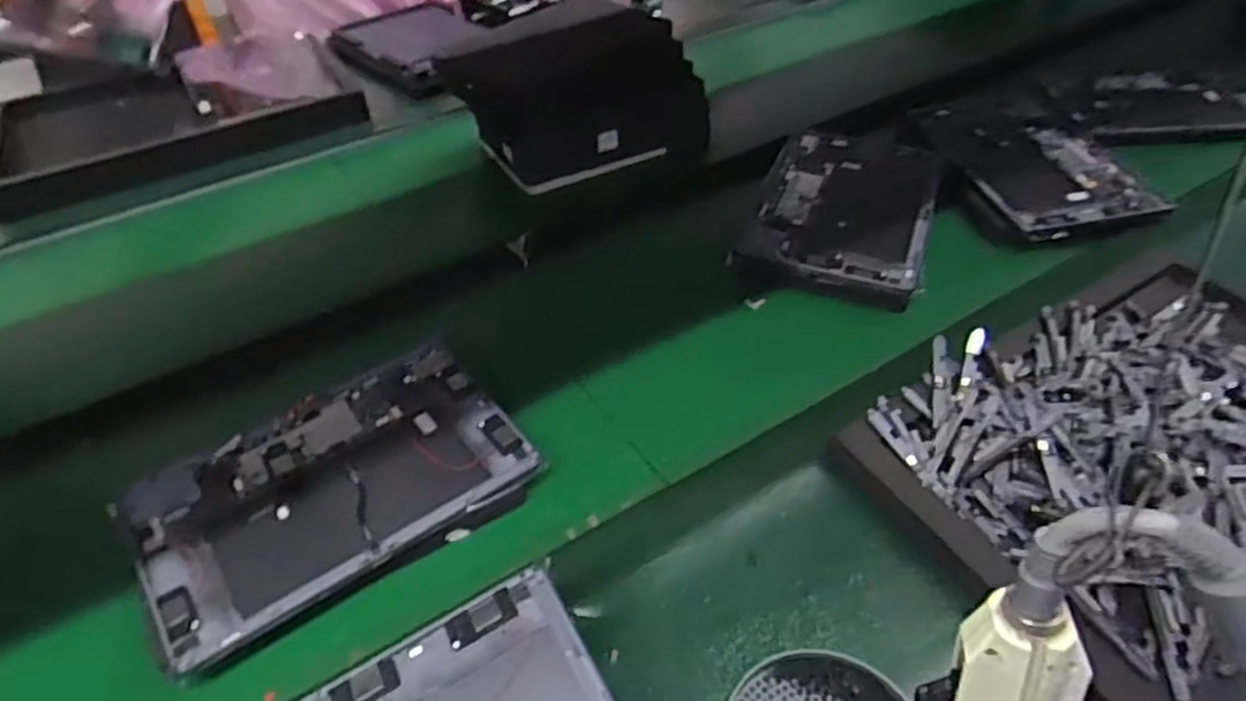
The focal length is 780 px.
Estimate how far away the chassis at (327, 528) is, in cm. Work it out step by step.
Edge pixels: (141, 597), (499, 405)
Actual size ≈ 29.3 cm
Size in pixels = √((499 − 141)² + (597 − 405)²) = 406 px
Distance = focal length × actual size / size in pixels = 780 × 29.3 / 406 = 56.3 cm
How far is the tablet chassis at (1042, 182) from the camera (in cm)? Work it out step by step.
Edge pixels: (911, 115), (1173, 208)
Actual size ≈ 29.7 cm
Size in pixels = √((1173 − 911)² + (208 − 115)²) = 278 px
Distance = focal length × actual size / size in pixels = 780 × 29.7 / 278 = 83.3 cm
